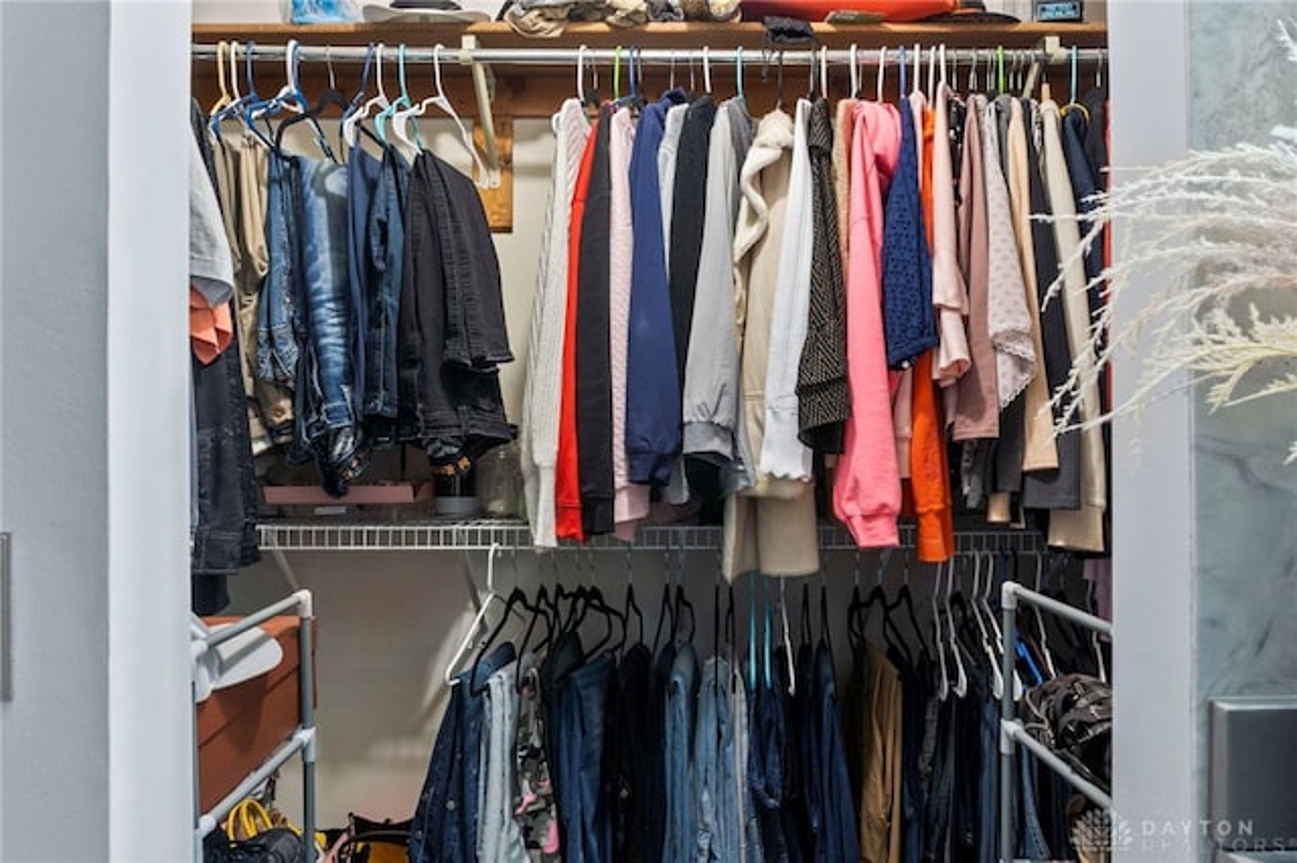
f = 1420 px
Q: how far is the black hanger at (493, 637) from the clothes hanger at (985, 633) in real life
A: 2.6 ft
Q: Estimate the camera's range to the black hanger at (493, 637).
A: 7.5 ft
